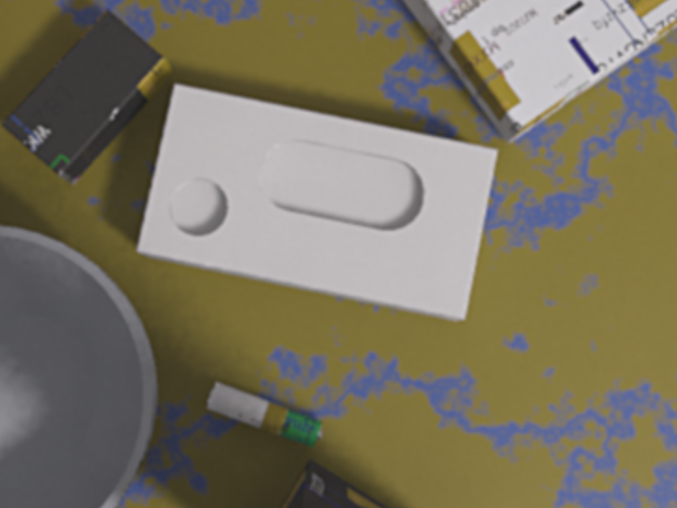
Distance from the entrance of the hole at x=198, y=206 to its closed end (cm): 0.6 centimeters
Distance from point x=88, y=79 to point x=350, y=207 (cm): 11.2 centimeters
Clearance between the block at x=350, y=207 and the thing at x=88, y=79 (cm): 1.1 centimeters
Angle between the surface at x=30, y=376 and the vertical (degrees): 90°
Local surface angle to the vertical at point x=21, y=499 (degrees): 48°
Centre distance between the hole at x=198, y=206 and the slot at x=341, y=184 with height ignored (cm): 5.4 centimeters
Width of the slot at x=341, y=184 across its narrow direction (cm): 2.8 centimeters
